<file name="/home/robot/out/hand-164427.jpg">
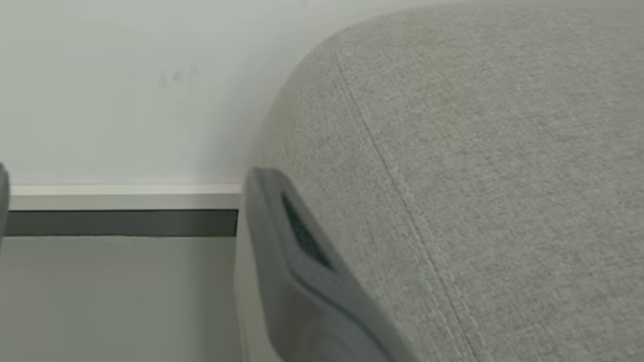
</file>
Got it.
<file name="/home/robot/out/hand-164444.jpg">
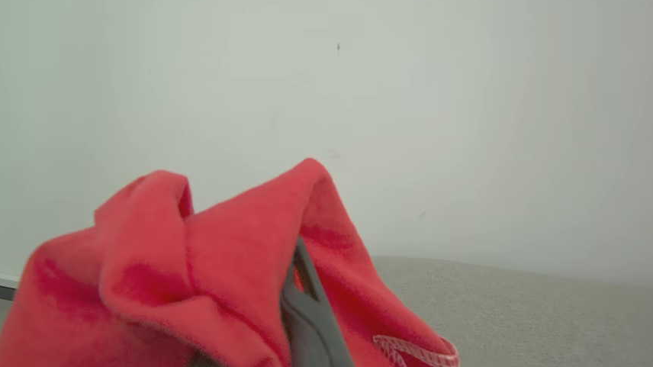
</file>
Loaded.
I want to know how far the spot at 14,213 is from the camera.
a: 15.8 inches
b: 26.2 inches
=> b
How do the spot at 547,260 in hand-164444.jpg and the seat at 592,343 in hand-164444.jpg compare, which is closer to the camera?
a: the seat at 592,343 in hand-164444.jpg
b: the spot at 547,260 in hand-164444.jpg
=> a
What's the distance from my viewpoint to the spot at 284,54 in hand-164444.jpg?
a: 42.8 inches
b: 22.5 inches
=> b
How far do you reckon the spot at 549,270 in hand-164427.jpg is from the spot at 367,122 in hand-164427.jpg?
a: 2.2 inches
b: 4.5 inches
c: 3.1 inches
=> b
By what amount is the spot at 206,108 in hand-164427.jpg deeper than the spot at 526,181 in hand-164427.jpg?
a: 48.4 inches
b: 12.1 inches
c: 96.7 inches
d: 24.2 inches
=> b
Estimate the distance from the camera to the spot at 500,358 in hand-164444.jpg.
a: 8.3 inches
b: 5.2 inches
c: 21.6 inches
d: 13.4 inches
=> d
